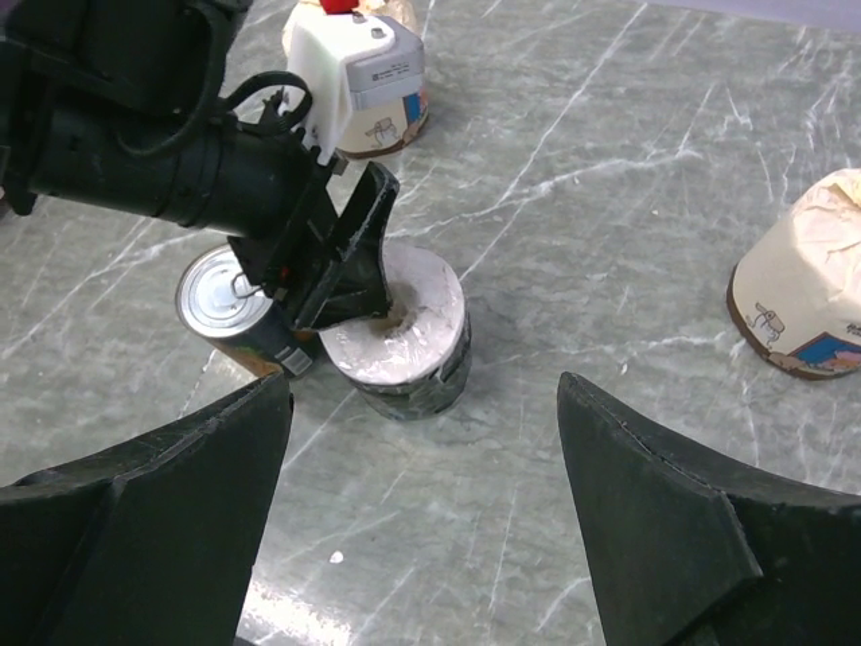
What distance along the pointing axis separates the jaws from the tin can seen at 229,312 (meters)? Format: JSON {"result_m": 0.150}
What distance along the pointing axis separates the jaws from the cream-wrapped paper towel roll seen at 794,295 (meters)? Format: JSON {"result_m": 0.157}
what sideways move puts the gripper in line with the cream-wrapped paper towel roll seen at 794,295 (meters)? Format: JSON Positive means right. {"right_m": 0.240}
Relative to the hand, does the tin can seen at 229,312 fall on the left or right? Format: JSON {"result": "left"}
